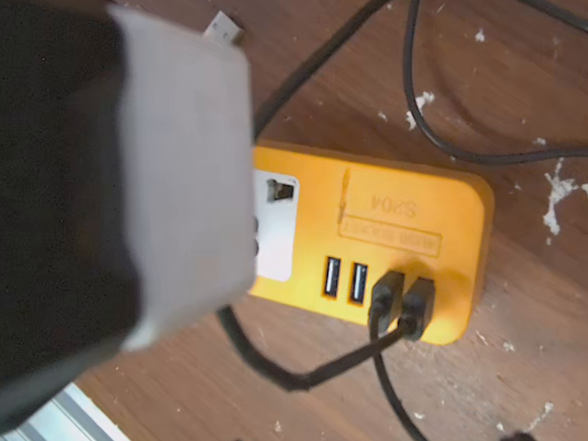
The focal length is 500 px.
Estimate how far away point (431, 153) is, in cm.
18.2
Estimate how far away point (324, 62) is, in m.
0.193
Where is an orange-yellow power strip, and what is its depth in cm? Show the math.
Pixel: (351, 217)
Edges: (352, 321), (377, 160)
Apparent span = sqrt((377 - 352)^2 + (321 - 160)^2) = 163 px
True span ≈ 5.0 cm
Depth = focal length * true span / apparent span = 500 * 5.0 / 163 = 15.3 cm
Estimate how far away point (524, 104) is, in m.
0.171
